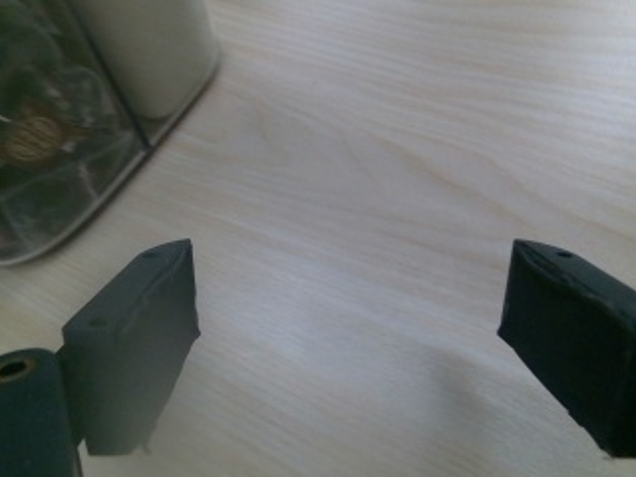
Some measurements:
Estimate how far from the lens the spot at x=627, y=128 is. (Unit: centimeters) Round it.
Close to 17 centimeters.
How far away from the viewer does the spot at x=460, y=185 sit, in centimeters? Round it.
Around 16 centimeters.
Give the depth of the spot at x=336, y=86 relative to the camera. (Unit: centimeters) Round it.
I'd estimate 19 centimeters.
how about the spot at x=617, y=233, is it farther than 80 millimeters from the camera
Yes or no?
yes
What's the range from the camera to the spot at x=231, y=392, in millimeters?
I'd estimate 128 millimeters.
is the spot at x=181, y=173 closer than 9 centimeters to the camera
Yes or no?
no
